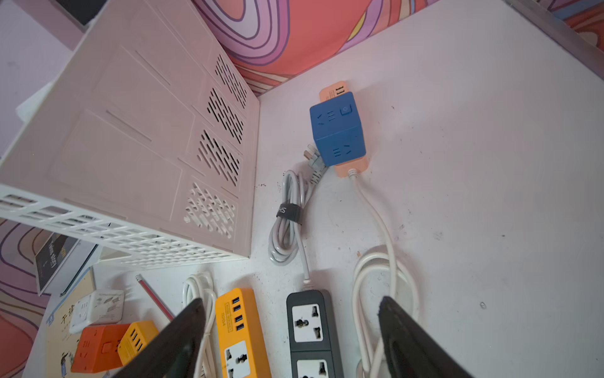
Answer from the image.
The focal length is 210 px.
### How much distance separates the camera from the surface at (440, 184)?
27.7 centimeters.

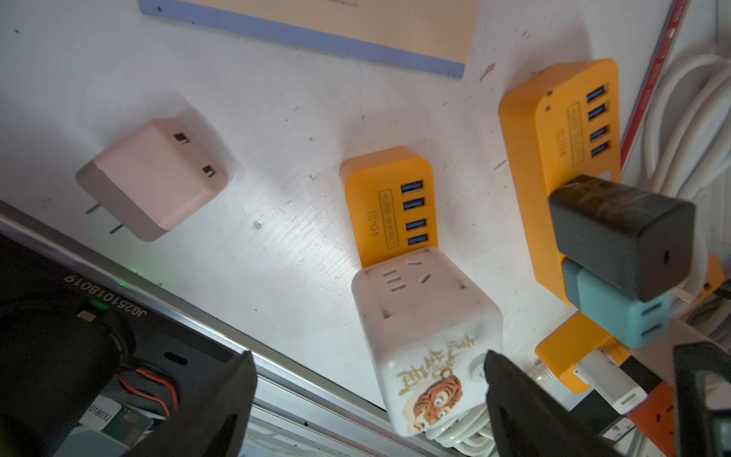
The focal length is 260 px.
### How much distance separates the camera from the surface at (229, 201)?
15.5 centimeters.

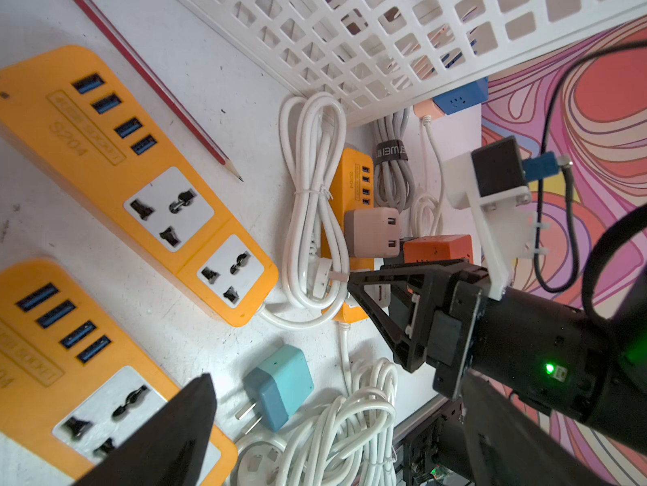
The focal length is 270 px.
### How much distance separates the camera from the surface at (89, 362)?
13.3 centimeters.

